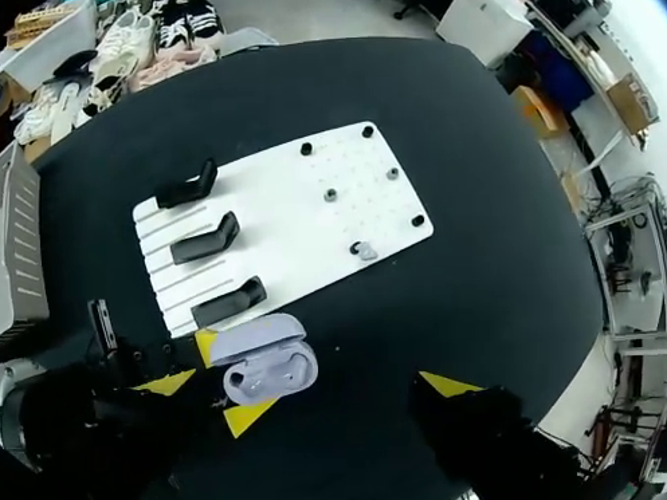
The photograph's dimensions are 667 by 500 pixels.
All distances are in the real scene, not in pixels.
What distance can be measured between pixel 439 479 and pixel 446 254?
28.9 cm

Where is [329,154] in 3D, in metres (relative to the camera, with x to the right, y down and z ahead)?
(-0.003, -0.107, 0.305)

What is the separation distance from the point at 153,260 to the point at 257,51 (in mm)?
335

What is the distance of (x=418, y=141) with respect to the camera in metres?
0.35

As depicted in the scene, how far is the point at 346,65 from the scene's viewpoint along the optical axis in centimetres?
36.3

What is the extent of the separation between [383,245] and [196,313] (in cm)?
19.4

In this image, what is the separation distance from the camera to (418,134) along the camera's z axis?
0.35 meters

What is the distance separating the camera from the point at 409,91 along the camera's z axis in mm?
373

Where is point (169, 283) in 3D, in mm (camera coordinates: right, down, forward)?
(-158, 31, 240)

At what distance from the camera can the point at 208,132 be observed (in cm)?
29.3

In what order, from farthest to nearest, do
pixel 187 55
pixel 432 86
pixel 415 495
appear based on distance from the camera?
pixel 187 55 > pixel 432 86 > pixel 415 495

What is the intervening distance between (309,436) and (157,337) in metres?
0.18

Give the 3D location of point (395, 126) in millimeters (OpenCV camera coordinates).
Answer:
(84, -165, 347)

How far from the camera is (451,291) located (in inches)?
12.14

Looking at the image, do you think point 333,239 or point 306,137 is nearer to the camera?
point 333,239

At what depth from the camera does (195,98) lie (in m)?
0.30

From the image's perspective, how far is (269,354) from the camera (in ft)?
0.43

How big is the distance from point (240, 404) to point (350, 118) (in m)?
0.33

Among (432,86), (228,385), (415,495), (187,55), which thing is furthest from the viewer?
(187,55)

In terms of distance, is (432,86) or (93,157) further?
(432,86)

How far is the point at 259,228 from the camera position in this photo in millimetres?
271

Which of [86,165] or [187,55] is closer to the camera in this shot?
[86,165]

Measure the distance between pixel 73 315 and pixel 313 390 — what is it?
285 millimetres
